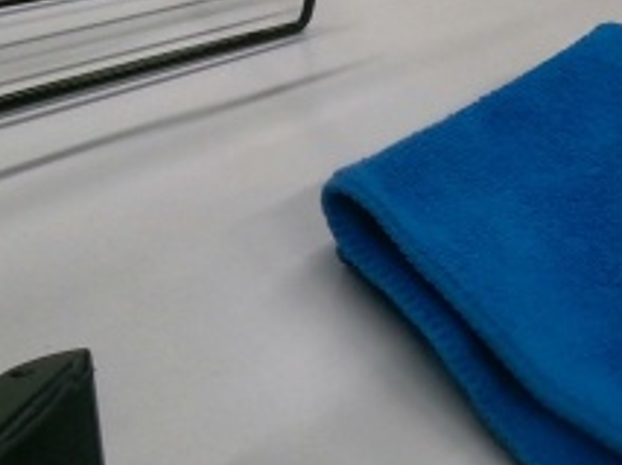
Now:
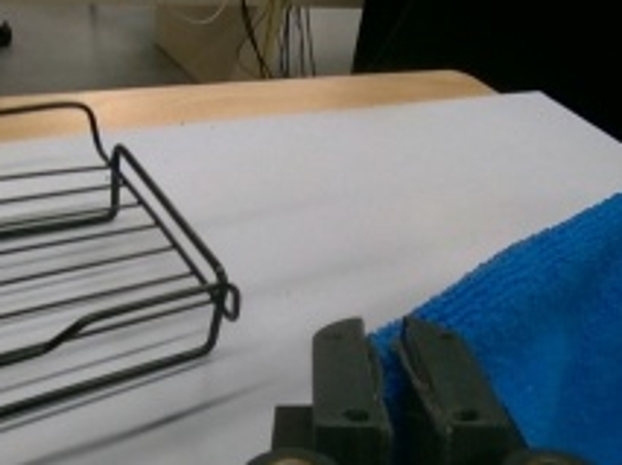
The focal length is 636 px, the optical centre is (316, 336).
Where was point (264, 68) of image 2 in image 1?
out of view
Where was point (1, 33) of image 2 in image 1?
out of view
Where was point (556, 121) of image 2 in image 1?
out of view
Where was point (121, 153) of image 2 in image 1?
out of view
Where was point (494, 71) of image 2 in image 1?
out of view
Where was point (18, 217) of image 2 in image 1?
out of view
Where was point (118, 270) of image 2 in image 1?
out of view
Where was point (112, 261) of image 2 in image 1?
out of view
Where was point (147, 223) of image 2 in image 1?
out of view
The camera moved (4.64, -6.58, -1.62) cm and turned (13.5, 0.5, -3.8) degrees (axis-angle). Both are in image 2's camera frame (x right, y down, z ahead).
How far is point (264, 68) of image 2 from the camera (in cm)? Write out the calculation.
Same point in image 1: out of view, so can't triangulate
Depth by eye ≈ 164.8 cm
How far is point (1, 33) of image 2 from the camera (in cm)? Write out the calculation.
Same point in image 1: out of view, so can't triangulate
Depth by eye ≈ 179.1 cm
